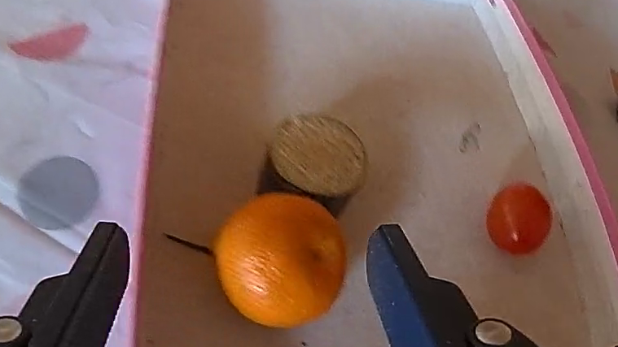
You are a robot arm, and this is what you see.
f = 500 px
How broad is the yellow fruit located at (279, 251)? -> 38 mm
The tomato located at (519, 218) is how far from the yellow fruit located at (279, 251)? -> 102 mm
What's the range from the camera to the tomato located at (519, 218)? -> 168 mm
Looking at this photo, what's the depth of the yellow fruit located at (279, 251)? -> 134 mm
